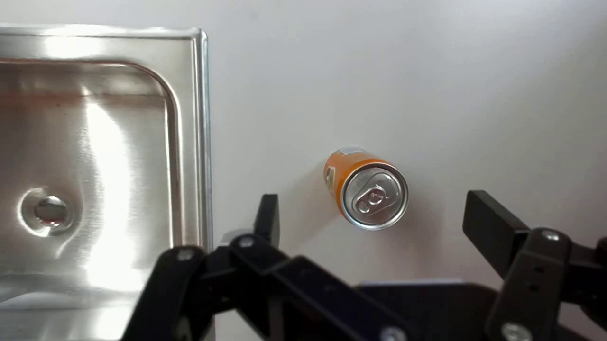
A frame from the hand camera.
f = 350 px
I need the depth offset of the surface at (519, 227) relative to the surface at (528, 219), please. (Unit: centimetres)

-26.2 centimetres

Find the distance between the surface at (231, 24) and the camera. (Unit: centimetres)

33.4 centimetres

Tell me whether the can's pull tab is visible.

Yes, the pull tab on top of the can is visible.

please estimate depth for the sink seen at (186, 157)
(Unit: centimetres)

34.6 centimetres

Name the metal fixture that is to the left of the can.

A stainless steel sink

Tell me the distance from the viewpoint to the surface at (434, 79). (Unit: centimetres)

35.5 centimetres

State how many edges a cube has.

A cube has 12 edges.

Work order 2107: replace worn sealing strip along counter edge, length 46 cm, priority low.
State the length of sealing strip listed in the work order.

The sealing strip is listed as 46 cm long.

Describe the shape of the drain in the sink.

The drain is round.

